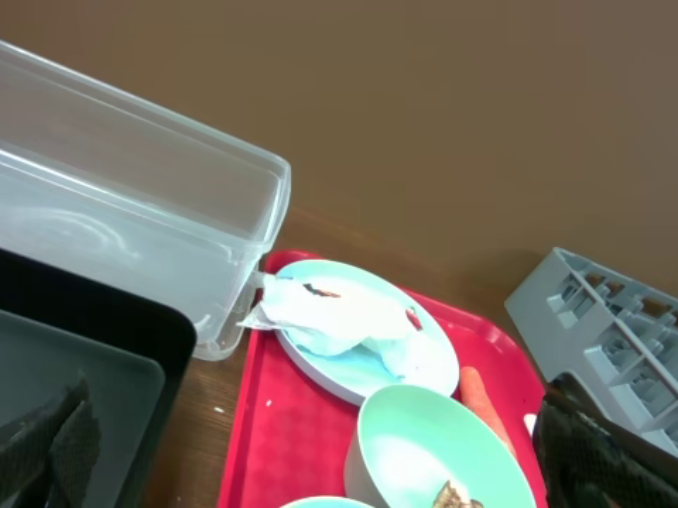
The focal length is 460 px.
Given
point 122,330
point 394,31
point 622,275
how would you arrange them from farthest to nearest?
point 622,275, point 394,31, point 122,330

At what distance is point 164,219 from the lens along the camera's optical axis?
25.9 cm

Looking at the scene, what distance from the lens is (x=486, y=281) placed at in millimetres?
670

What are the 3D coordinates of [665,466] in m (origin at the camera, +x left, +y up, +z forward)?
(-0.046, -0.030, 0.066)

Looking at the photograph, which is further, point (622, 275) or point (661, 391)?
point (622, 275)

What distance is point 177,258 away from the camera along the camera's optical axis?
0.28 meters

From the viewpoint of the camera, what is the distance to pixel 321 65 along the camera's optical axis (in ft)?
1.74

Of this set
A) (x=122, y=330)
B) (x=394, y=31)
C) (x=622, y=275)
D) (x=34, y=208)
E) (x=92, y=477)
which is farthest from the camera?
(x=622, y=275)

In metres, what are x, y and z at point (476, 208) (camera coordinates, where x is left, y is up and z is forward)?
(-0.181, 0.061, 0.615)

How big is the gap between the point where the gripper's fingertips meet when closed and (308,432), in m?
0.23

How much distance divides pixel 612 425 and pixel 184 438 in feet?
0.82

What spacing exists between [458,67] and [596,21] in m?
0.15

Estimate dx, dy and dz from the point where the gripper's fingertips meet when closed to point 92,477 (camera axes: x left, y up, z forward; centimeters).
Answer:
(12.0, -8.0, 13.0)

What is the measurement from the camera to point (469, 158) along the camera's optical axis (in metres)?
0.58

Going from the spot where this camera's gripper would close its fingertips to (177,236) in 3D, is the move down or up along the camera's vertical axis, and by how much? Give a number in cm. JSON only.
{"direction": "up", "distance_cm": 4.5}

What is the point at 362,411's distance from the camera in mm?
280

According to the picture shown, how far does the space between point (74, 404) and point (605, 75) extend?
61.9 centimetres

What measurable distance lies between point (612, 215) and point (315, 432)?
0.52 meters

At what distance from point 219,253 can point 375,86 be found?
1.149 ft

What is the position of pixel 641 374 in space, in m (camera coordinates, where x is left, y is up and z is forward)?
(-0.277, -0.111, 0.431)

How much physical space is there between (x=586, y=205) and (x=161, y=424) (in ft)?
1.91

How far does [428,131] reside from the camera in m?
0.57

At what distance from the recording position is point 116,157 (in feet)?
1.37

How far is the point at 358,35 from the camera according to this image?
1.689ft

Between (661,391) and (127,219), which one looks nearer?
(127,219)

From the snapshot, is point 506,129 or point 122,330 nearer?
point 122,330

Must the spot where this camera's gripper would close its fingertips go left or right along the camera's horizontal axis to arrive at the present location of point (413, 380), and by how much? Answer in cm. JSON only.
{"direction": "right", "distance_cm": 6.8}
